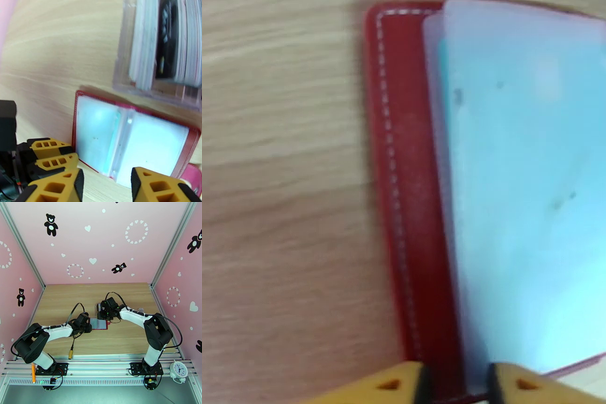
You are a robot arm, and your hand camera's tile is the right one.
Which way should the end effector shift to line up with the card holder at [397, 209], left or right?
left

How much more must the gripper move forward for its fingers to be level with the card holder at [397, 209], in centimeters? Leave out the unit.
1.8

